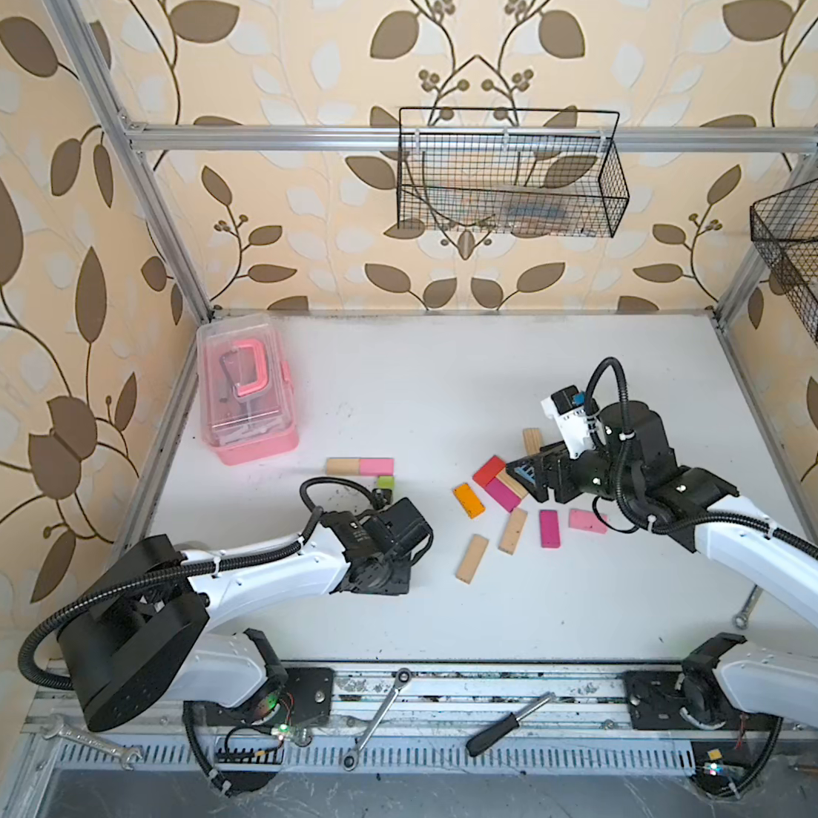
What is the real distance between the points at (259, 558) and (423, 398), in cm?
45.0
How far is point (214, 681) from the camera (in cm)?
56.5
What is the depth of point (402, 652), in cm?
79.6
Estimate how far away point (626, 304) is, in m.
1.254
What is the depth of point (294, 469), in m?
0.975
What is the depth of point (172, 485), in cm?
98.2
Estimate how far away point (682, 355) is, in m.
1.158
